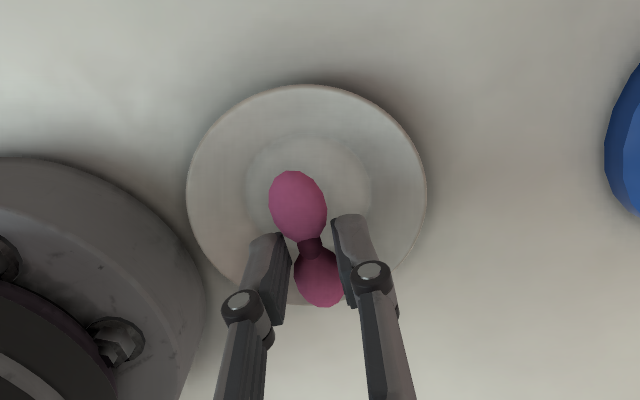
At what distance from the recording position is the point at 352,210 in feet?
0.592

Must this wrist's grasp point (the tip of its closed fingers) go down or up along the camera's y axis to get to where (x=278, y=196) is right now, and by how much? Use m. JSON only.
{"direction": "up", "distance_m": 0.024}

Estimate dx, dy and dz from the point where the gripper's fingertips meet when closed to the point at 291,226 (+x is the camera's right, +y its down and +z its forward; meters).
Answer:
(-0.007, -0.014, 0.000)

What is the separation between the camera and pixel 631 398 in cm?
25.6

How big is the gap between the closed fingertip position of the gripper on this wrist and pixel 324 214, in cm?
1.8

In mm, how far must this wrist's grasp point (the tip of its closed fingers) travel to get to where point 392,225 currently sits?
61

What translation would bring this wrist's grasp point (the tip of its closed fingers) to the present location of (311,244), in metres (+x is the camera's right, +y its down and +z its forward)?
(0.000, -0.007, 0.004)

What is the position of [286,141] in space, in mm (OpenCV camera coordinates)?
(-15, -27, 165)

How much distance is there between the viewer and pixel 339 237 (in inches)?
4.88

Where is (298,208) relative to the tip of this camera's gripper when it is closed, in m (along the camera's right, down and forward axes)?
(-0.004, -0.020, -0.004)

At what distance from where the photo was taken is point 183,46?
155 mm

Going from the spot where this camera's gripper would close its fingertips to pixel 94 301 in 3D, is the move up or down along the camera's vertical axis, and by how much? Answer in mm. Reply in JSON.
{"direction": "down", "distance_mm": 21}

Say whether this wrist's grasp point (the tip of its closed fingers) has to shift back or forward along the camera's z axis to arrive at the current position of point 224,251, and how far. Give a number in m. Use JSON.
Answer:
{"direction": "forward", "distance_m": 0.047}

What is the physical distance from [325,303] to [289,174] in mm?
56

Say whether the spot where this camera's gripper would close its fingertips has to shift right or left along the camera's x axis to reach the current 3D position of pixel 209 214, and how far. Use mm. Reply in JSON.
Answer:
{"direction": "left", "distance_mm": 48}

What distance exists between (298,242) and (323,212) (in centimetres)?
1.6

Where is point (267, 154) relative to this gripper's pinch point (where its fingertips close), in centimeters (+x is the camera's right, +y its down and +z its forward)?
(-2.1, -4.4, 4.0)

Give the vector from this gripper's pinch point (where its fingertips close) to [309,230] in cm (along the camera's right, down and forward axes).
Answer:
(-0.1, -1.2, 0.1)

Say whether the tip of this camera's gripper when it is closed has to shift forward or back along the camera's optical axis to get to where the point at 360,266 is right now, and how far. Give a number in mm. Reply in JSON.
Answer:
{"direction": "back", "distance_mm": 23}
